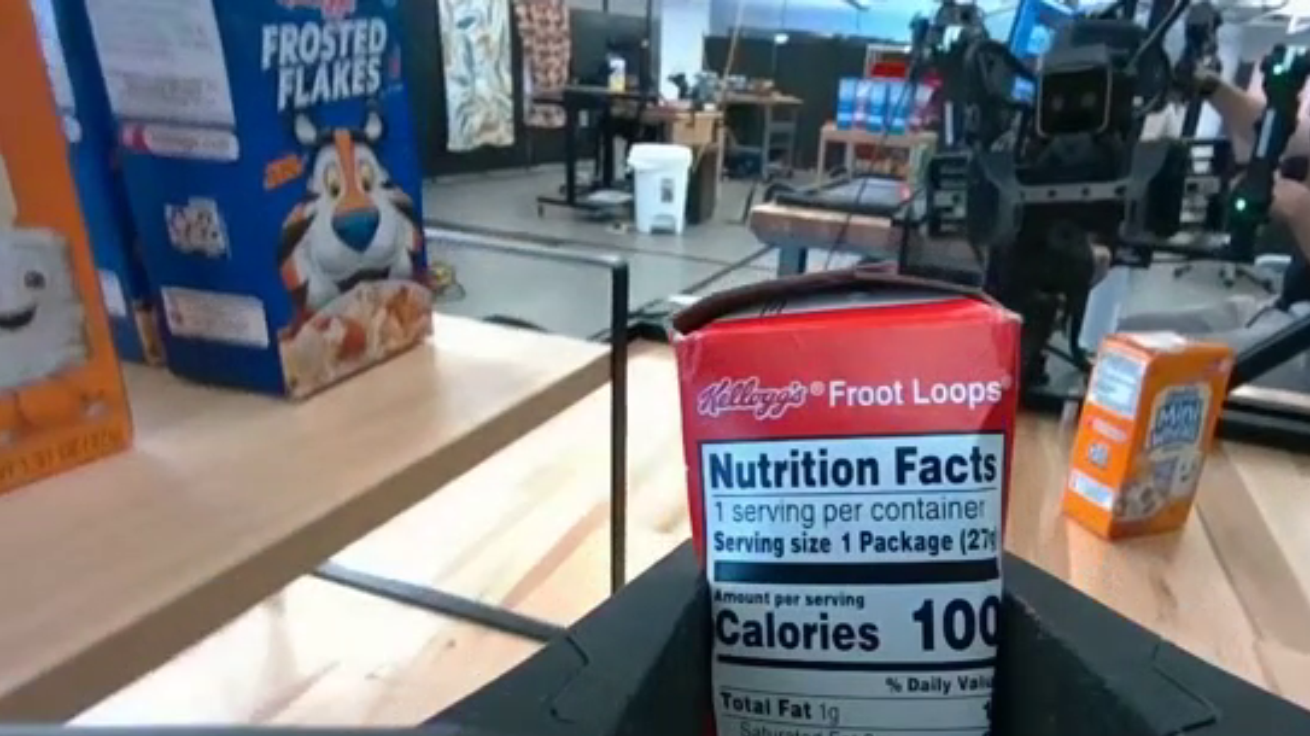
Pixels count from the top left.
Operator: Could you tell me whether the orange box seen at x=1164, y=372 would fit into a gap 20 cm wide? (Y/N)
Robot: Y
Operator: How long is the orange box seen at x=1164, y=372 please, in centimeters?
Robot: 12.8
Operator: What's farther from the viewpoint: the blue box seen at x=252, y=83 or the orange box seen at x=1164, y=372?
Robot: orange box
